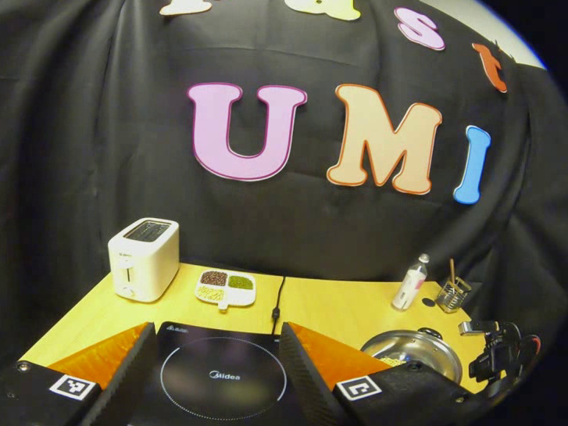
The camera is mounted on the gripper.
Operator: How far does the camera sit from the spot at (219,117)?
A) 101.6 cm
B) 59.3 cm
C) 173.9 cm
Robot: B) 59.3 cm
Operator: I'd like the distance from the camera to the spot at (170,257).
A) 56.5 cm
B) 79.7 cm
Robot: A) 56.5 cm
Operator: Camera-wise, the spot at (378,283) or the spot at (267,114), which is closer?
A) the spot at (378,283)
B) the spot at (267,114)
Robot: B) the spot at (267,114)
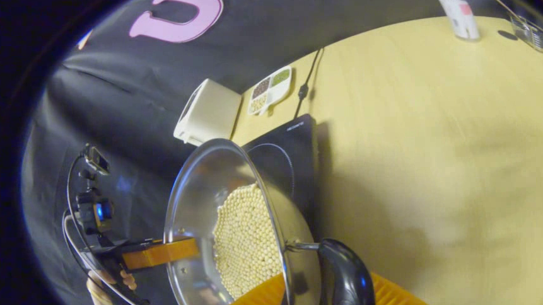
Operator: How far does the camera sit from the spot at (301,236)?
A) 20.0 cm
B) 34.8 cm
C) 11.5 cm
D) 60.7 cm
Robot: C) 11.5 cm
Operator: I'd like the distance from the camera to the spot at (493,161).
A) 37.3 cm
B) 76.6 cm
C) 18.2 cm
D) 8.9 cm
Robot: D) 8.9 cm
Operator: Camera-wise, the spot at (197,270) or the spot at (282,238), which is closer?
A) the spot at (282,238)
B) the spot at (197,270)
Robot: A) the spot at (282,238)
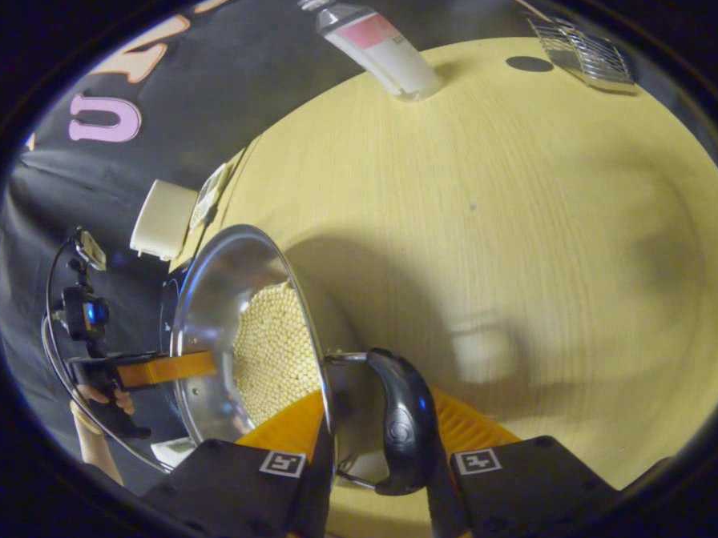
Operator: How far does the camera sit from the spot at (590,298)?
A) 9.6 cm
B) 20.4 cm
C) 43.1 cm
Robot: A) 9.6 cm
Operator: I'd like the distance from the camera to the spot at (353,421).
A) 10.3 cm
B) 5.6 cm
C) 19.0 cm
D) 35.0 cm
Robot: A) 10.3 cm
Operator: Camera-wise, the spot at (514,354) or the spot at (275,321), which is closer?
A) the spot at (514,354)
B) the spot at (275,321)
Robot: A) the spot at (514,354)
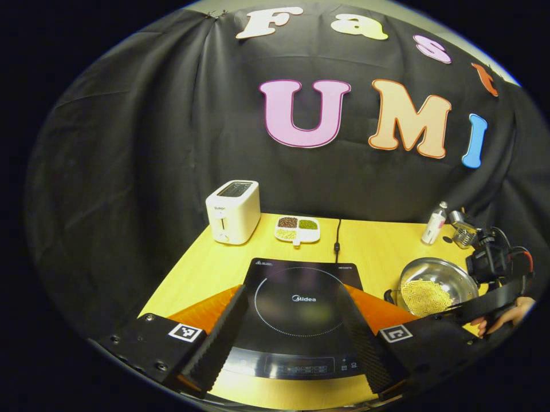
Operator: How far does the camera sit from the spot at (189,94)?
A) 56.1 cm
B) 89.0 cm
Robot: A) 56.1 cm
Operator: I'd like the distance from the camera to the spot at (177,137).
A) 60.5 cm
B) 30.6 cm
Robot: A) 60.5 cm
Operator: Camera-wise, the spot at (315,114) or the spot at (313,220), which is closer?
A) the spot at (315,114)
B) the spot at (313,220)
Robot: A) the spot at (315,114)
